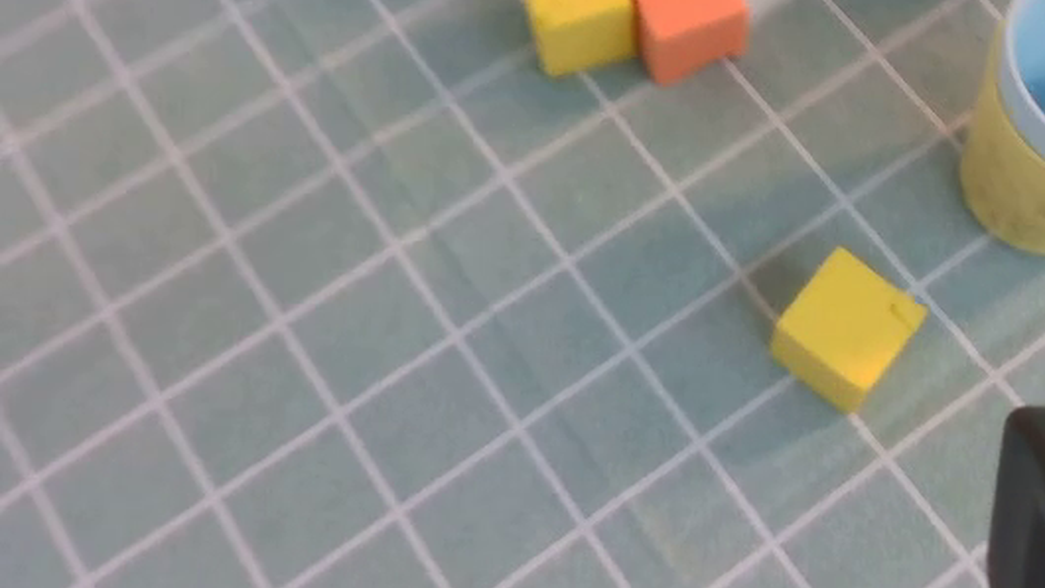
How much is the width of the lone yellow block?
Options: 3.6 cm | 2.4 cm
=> 3.6 cm
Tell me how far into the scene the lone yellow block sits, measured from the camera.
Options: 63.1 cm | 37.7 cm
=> 37.7 cm
